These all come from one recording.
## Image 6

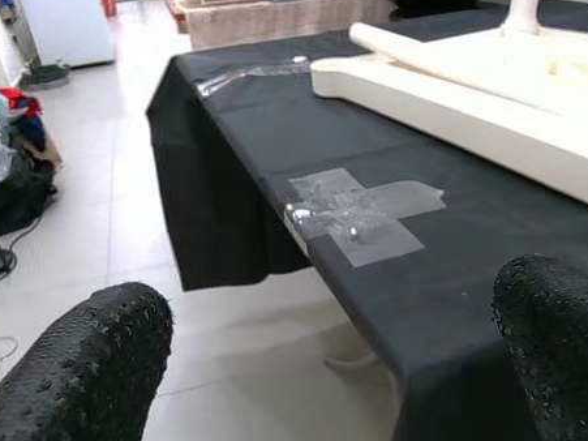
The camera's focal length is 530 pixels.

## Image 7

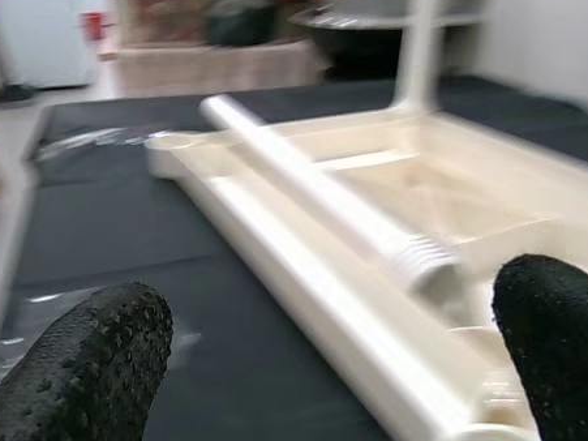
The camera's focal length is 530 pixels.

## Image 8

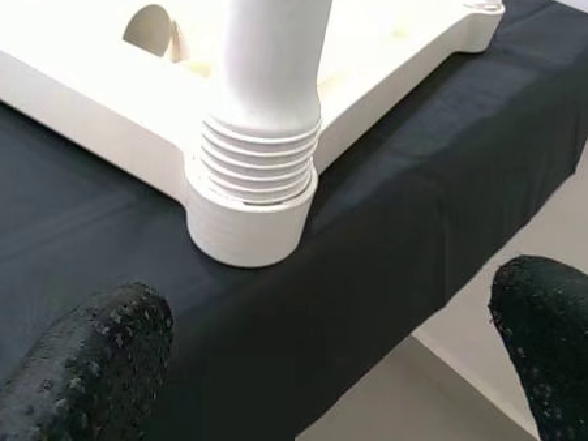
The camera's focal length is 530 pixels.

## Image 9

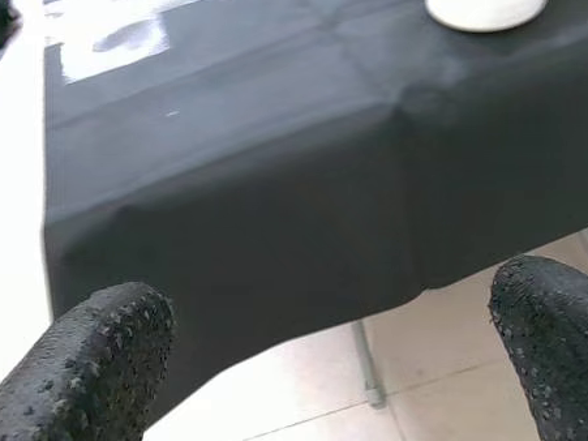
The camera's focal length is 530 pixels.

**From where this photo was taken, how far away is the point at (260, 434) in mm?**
846 millimeters

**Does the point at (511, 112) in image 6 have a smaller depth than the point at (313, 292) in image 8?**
No

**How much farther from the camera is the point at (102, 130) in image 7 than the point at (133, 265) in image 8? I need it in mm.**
514 millimeters

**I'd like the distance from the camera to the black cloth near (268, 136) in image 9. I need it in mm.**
232 millimeters

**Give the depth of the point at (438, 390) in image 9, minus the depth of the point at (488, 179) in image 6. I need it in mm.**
376 millimeters

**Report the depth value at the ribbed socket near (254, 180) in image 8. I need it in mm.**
201 millimeters

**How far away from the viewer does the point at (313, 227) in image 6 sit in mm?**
405 millimeters

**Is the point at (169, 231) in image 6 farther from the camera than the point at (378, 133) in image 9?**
Yes

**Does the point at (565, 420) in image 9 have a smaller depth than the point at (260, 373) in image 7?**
Yes

